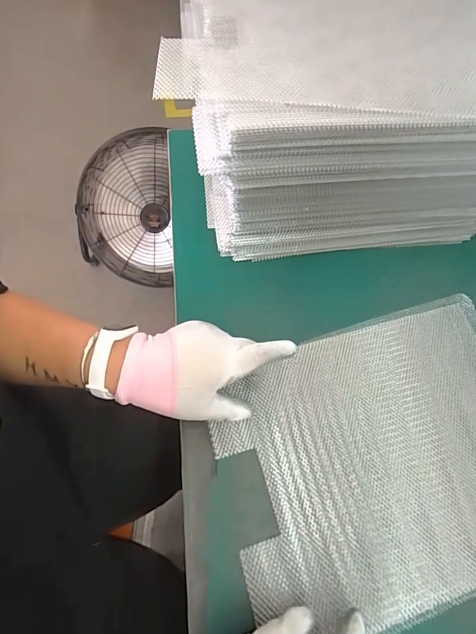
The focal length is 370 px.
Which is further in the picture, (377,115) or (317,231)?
(317,231)

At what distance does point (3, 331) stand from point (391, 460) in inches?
15.87

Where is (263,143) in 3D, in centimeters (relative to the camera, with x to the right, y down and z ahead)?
(2.3, -15.5, 31.2)

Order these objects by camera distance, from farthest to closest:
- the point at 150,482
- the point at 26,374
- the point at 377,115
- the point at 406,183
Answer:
the point at 150,482, the point at 406,183, the point at 26,374, the point at 377,115

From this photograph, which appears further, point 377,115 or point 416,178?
point 416,178

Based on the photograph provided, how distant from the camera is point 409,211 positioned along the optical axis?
1.436ft

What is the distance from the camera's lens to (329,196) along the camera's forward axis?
0.392 m

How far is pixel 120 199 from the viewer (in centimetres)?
97.6

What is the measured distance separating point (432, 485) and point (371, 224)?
0.944 ft

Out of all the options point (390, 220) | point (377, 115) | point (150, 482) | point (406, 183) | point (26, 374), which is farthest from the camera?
point (150, 482)

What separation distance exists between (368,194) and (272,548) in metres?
0.362

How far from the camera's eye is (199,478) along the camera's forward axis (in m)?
0.385

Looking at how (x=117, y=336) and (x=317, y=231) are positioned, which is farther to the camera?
(x=317, y=231)

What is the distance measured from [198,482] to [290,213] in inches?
11.53

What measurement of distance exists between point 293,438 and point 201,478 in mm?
99

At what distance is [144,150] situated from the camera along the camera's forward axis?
3.103 ft

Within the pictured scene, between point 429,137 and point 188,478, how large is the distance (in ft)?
1.307

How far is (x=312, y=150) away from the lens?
1.071 feet

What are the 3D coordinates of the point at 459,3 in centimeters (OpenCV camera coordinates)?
(26.1, -37.0, 39.9)

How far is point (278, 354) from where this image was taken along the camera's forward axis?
363 mm

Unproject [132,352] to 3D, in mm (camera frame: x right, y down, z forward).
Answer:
(-99, 31, 356)

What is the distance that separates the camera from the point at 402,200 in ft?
1.362

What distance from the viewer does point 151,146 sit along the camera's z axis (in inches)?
37.02
